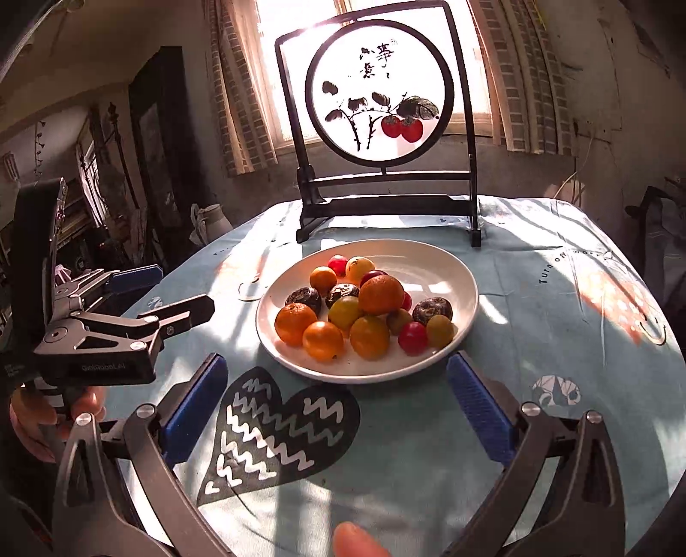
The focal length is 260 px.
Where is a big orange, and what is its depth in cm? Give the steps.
Position in the image: (380, 295)
Edge pixels: (359, 303), (402, 287)
Apparent span = sqrt((402 - 359)^2 + (303 - 287)^2) = 46 px
Physical span: about 4.5 cm
Distance from the camera = focal length * physical span / apparent span = 260 * 4.5 / 46 = 25.4 cm
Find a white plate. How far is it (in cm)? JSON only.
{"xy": [455, 274], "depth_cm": 30.8}
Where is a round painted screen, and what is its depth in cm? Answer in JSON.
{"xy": [380, 88], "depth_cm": 37.9}
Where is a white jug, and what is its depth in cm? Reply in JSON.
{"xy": [209, 220], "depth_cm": 104.1}
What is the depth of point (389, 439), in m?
0.178
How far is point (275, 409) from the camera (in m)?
0.224
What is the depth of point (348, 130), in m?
0.465
